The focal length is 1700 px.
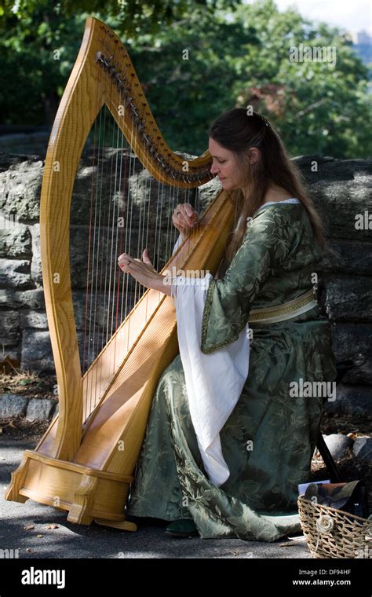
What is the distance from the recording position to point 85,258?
28.6 feet

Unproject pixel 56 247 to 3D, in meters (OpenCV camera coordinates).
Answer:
(-0.38, -0.15, 4.98)

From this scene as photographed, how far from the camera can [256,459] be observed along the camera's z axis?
5960mm

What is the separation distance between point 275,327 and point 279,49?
27.7 meters

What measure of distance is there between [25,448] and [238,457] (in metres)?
2.02

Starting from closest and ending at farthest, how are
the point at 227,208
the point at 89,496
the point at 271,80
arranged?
the point at 89,496, the point at 227,208, the point at 271,80

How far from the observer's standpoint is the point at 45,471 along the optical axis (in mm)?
5524

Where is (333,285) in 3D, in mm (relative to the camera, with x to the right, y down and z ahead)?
(692, -61, 7986)

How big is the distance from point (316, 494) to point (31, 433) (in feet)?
9.89

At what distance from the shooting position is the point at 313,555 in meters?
5.22

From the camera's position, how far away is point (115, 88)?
210 inches

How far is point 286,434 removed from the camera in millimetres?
6042

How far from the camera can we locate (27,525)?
19.0 ft

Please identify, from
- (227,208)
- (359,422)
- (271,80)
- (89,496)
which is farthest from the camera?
(271,80)

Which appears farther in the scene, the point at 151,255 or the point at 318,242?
the point at 151,255

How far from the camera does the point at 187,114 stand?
85.9ft

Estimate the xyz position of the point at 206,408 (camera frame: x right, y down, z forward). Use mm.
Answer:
(67, 370, 5695)

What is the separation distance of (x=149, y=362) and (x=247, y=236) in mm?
567

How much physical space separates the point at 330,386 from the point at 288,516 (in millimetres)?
653

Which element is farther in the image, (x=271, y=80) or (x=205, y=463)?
(x=271, y=80)

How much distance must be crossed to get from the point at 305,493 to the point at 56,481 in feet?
2.64

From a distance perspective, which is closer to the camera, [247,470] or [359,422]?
[247,470]

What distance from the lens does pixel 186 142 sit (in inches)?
1010
